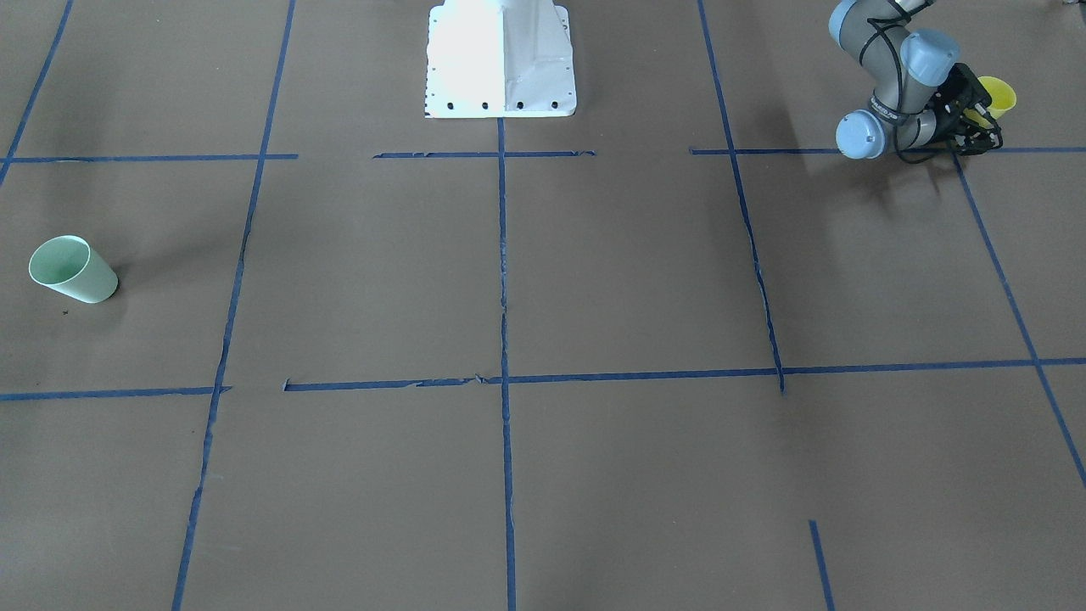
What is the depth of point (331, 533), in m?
0.746
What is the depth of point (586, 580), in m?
0.732
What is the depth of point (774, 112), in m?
1.066
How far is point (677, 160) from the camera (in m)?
1.011
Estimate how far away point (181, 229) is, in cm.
91.5
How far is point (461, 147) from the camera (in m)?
0.998
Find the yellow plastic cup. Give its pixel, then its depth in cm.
(1004, 99), 95.3 cm
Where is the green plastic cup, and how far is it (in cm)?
(68, 263), 83.4 cm
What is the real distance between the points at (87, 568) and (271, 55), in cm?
85.1
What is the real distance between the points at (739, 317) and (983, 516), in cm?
40.5
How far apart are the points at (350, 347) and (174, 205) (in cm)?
38.3
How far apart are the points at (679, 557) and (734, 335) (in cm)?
32.5
